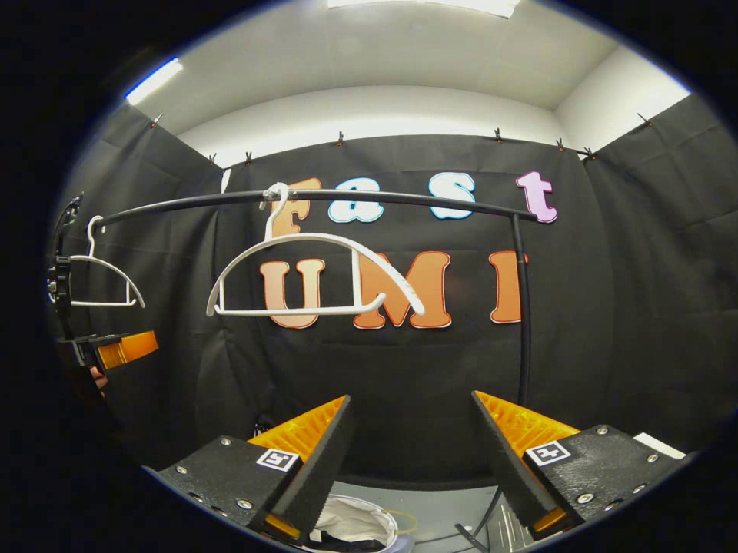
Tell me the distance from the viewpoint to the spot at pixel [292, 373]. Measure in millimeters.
1002 mm.
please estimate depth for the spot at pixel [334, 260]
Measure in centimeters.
99.7 cm.
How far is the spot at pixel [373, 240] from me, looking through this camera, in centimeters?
97.1 cm.
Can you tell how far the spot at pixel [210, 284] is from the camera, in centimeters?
101.2 cm.
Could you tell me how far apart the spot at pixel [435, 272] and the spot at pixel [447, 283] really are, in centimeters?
6.6 cm.
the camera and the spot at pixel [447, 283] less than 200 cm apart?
Yes.
